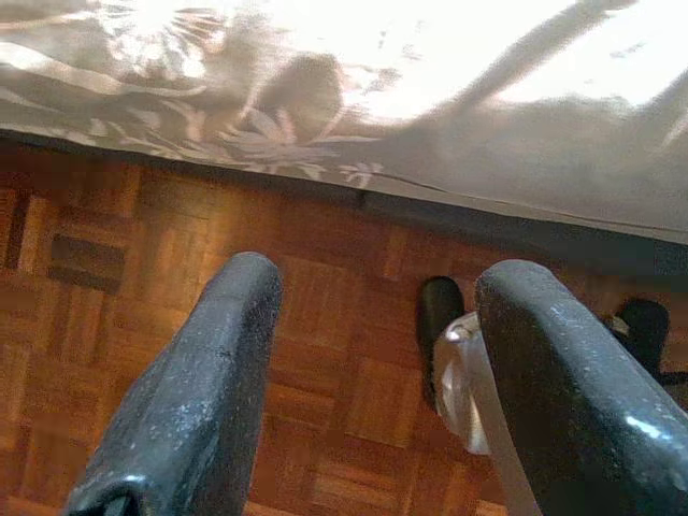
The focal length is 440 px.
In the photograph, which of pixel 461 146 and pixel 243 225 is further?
pixel 243 225

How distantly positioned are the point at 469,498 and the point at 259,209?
1.899 ft

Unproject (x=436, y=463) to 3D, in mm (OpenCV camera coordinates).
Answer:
(150, 337, 702)

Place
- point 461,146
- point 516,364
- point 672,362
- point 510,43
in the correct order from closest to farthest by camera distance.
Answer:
1. point 516,364
2. point 510,43
3. point 461,146
4. point 672,362

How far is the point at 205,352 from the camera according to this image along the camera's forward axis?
6.4 centimetres

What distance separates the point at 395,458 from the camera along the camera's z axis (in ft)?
2.316

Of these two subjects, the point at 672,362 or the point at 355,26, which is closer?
the point at 355,26

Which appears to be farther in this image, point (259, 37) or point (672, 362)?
point (672, 362)

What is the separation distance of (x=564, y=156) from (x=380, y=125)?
111 millimetres

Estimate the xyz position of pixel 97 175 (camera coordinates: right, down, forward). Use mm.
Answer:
(-413, -136, 718)

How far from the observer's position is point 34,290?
737 millimetres

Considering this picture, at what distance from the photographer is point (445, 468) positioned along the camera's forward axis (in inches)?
27.59

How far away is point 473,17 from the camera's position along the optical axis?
0.223 m

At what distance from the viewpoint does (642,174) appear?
0.253 meters

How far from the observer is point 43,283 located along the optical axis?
2.415 feet

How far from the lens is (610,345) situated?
6.6 cm

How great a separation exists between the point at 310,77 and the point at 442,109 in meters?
0.078

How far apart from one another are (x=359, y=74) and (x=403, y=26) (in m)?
0.034

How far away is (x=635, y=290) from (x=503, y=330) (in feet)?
2.285

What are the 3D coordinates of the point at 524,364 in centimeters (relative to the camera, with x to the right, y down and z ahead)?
(3.3, 2.0, 8.0)

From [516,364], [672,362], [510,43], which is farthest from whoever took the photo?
[672,362]

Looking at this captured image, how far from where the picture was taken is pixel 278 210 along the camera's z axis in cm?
69.7

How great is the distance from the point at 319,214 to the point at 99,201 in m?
0.371
